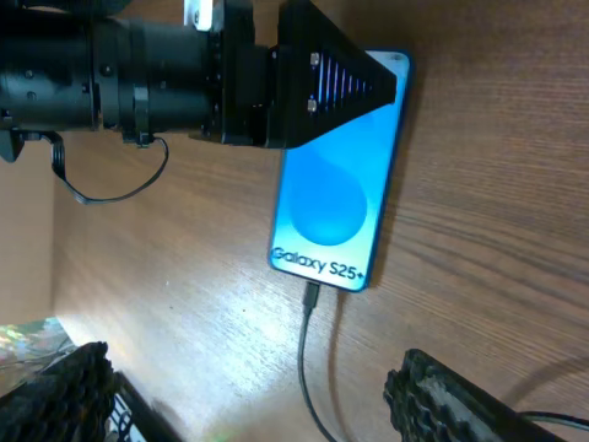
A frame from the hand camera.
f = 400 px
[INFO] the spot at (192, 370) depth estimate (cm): 44.3
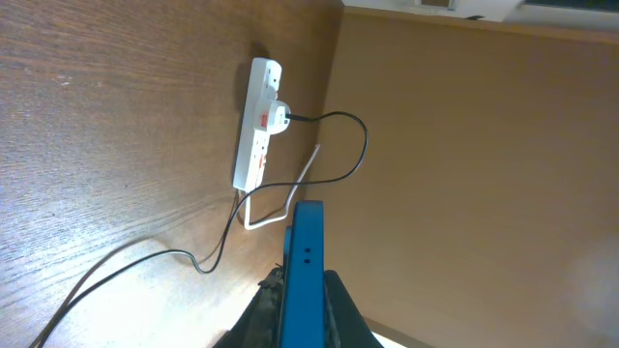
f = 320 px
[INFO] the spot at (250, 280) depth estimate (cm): 69.3
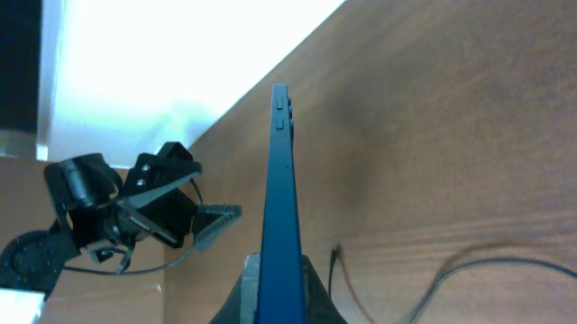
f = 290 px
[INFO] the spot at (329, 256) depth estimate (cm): 44.9
